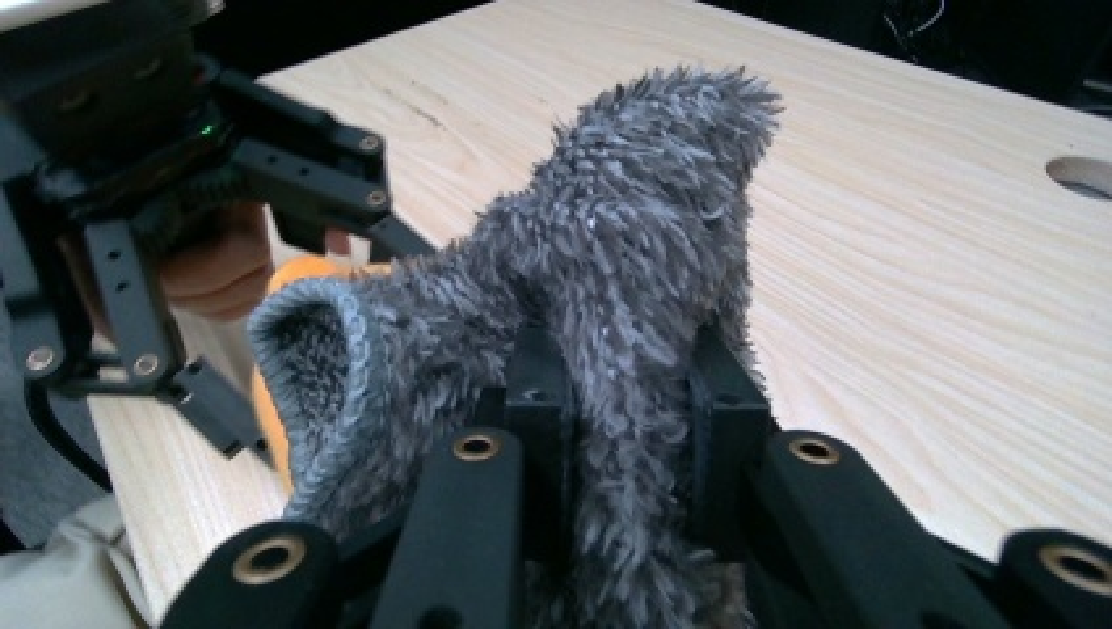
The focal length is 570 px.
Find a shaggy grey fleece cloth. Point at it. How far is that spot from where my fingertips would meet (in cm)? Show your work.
Where the fingertips would meet: at (600, 347), depth ≈ 11.2 cm
Shaggy grey fleece cloth: at (599, 255), depth ≈ 8.4 cm
Ahead = object depth - fingertip depth = 8.4 - 11.2 = -2.8 cm
Right of the fingertips ≈ -0.2 cm
Down from the fingertips ≈ -1.5 cm
Straight-line distance = sqrt(ahead^2 + right^2 + down^2) = sqrt((-2.8)^2 + (-0.2)^2 + (-1.5)^2) = 3.2 cm
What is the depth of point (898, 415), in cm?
23.9
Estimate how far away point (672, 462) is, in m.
0.08
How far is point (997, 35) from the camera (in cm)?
148.9
